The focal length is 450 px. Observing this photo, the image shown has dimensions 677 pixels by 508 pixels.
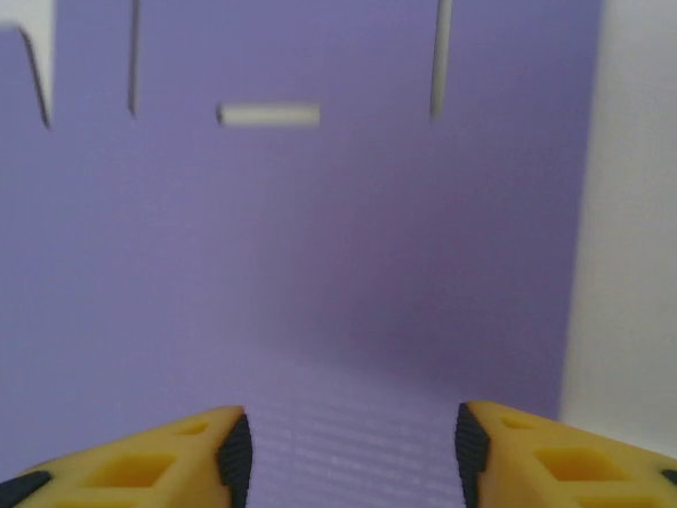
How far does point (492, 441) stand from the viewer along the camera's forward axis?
72 mm

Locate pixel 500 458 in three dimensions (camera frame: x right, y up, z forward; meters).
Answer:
(0.025, -0.032, 0.068)

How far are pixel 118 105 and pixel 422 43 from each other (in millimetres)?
106

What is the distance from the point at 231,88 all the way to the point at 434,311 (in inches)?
3.64

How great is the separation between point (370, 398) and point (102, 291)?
4.05 inches

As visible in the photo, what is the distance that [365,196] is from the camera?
0.417ft

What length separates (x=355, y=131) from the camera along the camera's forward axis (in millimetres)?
128

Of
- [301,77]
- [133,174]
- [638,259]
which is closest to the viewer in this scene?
[638,259]

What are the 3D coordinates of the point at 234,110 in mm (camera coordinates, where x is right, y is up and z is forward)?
(-32, 45, 141)

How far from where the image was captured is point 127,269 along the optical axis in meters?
0.157

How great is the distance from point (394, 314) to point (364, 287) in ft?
0.038

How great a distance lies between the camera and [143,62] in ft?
0.498

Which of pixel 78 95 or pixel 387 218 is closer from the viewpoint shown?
pixel 387 218

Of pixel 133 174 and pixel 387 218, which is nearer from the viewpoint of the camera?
pixel 387 218

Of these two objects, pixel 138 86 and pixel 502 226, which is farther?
pixel 138 86

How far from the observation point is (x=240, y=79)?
0.459ft

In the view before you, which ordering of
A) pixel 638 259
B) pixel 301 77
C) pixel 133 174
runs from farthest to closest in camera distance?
pixel 133 174 → pixel 301 77 → pixel 638 259

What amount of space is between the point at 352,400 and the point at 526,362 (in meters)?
0.050

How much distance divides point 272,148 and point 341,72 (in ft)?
0.100

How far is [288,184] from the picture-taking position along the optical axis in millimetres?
135

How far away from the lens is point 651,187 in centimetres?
10.4

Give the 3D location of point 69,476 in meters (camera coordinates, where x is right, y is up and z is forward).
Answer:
(-0.039, -0.032, 0.065)

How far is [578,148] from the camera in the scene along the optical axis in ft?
0.356
